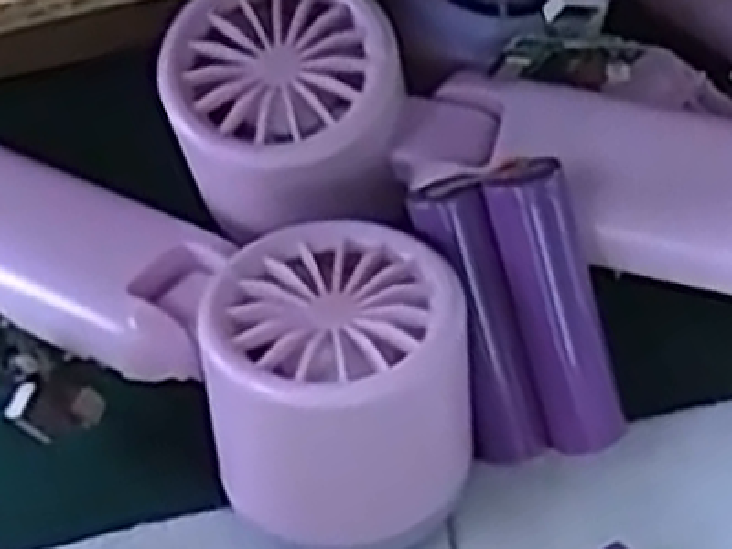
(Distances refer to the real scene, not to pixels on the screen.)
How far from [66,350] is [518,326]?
0.335 ft

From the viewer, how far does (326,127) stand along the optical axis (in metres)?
0.324

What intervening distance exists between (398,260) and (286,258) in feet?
0.083

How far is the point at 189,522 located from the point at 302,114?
9.6 cm

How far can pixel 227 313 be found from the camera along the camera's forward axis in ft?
0.970

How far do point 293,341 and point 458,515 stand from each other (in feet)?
0.205

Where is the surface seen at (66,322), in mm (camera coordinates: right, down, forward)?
(-67, 11, 328)

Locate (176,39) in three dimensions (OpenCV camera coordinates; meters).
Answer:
(-0.043, -0.054, 0.335)

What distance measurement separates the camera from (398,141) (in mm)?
338

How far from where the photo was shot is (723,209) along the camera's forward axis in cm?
32.3

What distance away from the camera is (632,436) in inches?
13.05

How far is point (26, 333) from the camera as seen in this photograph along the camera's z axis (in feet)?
1.075

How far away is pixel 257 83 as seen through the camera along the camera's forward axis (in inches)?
13.03

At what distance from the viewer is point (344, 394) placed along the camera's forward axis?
281 mm

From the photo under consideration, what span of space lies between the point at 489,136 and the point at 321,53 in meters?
0.043

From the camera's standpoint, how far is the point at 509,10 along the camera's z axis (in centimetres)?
34.1

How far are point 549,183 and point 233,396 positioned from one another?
8.1 centimetres

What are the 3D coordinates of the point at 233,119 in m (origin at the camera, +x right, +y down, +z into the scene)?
(-0.030, -0.035, 0.330)
